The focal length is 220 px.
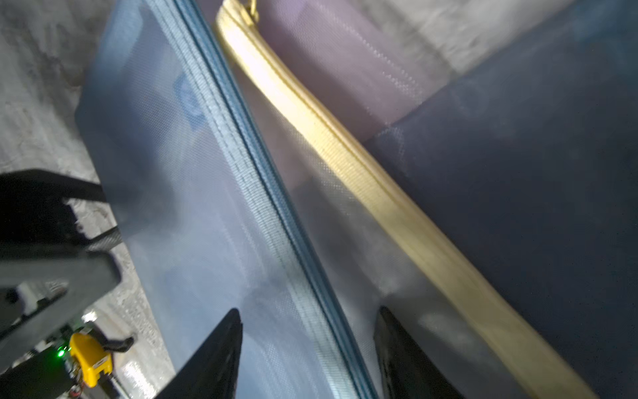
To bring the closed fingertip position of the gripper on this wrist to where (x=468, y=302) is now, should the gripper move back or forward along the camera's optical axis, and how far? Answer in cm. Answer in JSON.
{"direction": "back", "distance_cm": 1.9}

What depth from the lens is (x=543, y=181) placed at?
0.216ft

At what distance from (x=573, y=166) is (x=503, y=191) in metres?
0.016

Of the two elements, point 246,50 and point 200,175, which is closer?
point 246,50

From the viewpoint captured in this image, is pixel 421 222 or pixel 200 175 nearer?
pixel 421 222

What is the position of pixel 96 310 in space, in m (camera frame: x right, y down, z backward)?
(-0.256, 0.127, -0.266)

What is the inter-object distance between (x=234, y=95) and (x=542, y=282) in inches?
4.65

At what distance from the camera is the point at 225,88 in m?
0.079

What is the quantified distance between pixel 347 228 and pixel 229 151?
0.184ft

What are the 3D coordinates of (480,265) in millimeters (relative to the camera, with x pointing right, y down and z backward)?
(60, 23, -78)

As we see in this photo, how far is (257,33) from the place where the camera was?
78 millimetres

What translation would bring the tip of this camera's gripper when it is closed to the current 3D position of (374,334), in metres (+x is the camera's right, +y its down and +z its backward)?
(0.026, 0.003, 0.003)

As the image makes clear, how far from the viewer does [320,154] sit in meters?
0.081

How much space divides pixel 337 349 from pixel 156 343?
0.215 metres

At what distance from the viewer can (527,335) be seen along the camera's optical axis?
72 mm

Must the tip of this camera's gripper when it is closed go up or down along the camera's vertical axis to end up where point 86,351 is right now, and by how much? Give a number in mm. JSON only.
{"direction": "down", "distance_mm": 121}

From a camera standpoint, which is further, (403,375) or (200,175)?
(200,175)

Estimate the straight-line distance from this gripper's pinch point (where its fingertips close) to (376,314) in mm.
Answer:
30

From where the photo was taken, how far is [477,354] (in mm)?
84

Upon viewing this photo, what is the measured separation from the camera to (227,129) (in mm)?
82

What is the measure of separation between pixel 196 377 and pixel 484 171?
10.3 centimetres

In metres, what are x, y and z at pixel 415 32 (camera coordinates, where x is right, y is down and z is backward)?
(0.034, -0.050, -0.072)

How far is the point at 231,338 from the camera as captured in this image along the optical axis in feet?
0.269

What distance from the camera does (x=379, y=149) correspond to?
0.081 meters

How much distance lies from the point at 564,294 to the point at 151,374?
13.02 inches
